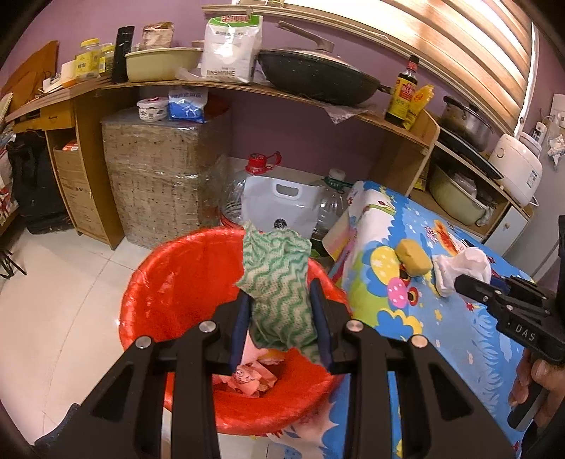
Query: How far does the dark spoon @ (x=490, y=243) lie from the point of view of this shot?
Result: I'd need a view that shows the dark spoon, and this one doesn't.
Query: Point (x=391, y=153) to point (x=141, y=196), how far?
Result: 0.88 m or so.
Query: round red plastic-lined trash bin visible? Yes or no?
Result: Yes
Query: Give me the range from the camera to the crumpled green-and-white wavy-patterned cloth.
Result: Depth: 0.11 m.
